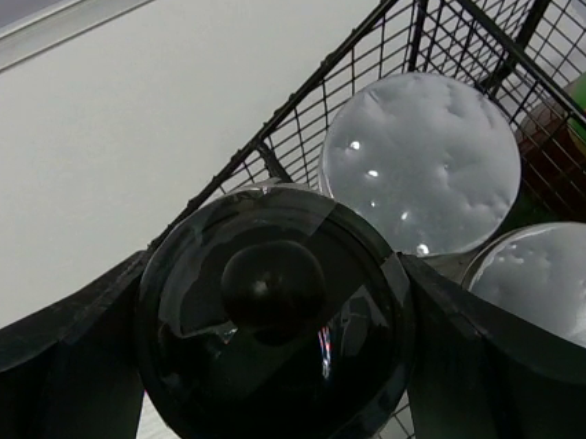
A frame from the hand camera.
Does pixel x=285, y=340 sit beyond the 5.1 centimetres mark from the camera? Yes.
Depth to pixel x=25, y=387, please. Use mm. 72 millimetres.
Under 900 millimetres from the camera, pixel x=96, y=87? Yes.
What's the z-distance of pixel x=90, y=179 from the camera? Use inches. 14.5 inches.
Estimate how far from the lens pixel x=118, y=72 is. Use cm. 38.8 centimetres.
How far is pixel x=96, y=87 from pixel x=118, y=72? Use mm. 20 millimetres.
